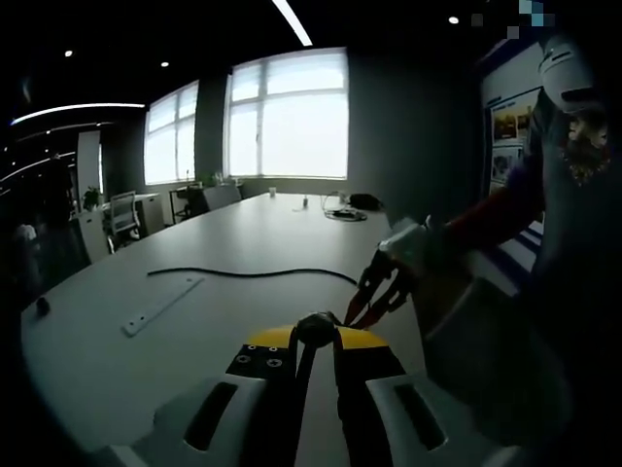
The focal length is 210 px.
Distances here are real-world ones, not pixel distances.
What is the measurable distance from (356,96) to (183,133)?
3.199m

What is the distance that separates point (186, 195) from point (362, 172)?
268.0 cm

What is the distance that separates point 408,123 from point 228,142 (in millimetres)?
2562

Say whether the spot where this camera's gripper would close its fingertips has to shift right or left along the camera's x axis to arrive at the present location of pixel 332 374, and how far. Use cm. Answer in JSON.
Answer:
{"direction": "right", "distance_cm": 2.6}

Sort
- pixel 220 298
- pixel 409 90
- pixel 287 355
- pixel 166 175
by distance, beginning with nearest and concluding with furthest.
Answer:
pixel 287 355 < pixel 220 298 < pixel 409 90 < pixel 166 175

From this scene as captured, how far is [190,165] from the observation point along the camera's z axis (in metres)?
3.146

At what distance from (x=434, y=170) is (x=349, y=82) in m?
1.451

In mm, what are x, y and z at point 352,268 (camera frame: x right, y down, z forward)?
(118, 102, 637)

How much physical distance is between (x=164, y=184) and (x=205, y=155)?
4.632 ft

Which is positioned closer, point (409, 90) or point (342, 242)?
point (342, 242)

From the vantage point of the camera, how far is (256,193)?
2.811 metres

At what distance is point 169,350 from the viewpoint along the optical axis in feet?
0.909

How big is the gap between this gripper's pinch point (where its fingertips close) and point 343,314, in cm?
34.0

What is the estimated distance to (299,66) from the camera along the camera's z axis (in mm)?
2106

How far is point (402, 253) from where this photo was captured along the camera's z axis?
0.229m

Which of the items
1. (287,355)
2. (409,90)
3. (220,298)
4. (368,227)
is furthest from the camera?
(409,90)

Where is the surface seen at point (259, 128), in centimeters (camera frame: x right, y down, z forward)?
(-77.0, -150.1, 255.9)

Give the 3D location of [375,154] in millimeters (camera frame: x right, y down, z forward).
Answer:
(690, -921, 2140)

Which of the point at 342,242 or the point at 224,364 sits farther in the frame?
the point at 342,242

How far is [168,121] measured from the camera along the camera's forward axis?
3.049 metres

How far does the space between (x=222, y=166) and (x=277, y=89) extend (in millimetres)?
1447

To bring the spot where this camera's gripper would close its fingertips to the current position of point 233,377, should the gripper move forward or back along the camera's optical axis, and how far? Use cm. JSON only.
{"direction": "back", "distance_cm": 5.6}

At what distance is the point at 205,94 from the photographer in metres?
2.596

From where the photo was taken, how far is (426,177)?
6.624 feet

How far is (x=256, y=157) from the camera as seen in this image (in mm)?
2716

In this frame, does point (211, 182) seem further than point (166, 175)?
No

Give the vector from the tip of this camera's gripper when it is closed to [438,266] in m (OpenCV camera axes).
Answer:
(0.149, -0.021, 0.104)
